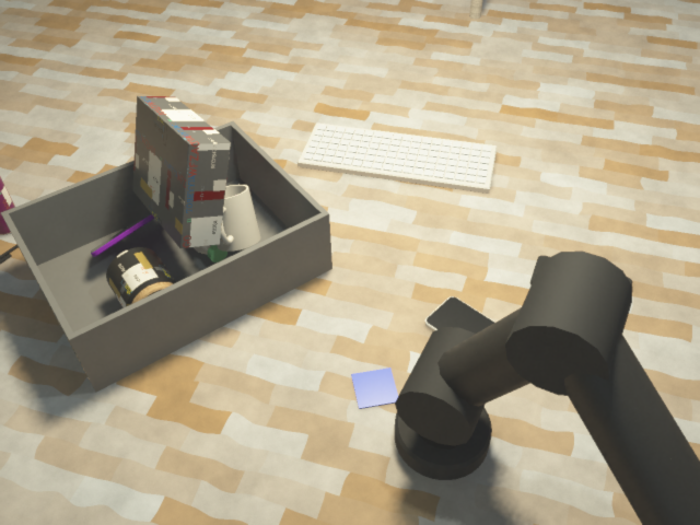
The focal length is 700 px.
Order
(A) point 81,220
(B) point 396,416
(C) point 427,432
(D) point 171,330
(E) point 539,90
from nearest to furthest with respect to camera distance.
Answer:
(C) point 427,432, (B) point 396,416, (D) point 171,330, (A) point 81,220, (E) point 539,90

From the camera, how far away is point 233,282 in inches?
39.54

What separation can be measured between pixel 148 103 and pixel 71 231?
0.262m

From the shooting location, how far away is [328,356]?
1.006 meters

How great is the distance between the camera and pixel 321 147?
1324 mm

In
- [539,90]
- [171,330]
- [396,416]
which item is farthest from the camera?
[539,90]

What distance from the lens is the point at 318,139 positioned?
4.401 feet

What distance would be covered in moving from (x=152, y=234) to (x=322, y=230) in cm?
32.4

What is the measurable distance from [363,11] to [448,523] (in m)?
1.307

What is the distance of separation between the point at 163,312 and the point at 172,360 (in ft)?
0.293

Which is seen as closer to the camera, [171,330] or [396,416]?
[396,416]

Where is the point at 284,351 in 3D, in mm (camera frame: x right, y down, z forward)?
(-95, 130, 1013)

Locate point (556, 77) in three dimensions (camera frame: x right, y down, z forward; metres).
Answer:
(0.447, -0.402, 1.508)

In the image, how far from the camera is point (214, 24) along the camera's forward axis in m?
1.706

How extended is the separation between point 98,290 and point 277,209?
12.53 inches

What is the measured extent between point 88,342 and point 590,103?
108.2 cm

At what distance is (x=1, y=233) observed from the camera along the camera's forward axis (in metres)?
1.190

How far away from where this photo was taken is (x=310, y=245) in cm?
105.7

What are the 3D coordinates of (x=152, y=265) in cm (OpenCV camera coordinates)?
(-29.1, 0.4, 102.6)

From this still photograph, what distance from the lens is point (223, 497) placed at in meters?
0.861

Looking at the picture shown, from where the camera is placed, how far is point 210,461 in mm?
895

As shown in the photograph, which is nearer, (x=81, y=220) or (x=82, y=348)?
(x=82, y=348)
